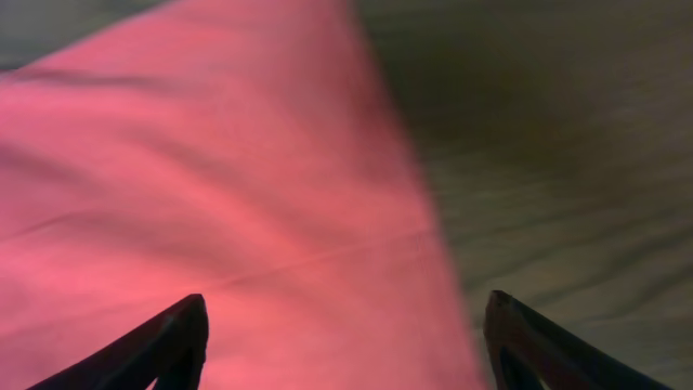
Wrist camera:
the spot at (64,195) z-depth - 22.5 cm
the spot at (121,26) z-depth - 22.5 cm
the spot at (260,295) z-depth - 21.3 cm
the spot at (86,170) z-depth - 22.5 cm
